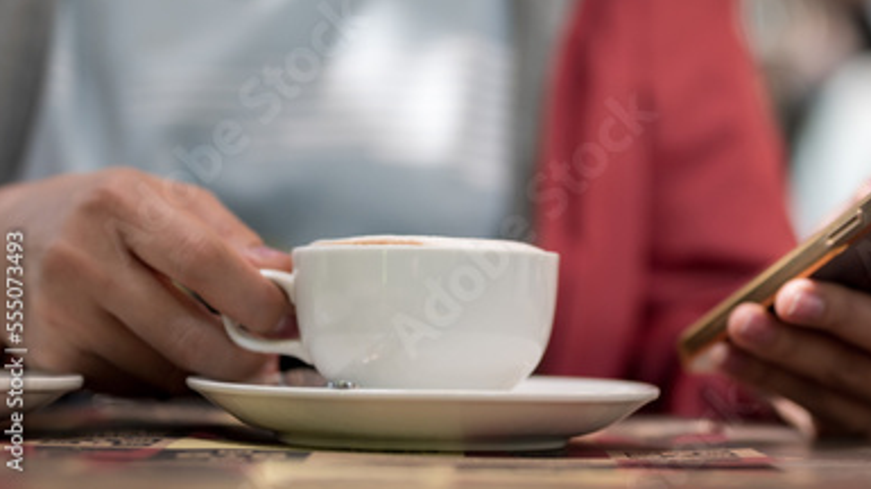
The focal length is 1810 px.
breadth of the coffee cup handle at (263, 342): 3 centimetres
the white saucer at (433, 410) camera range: 56 centimetres
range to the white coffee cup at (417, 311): 59 centimetres
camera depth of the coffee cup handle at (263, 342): 63 centimetres
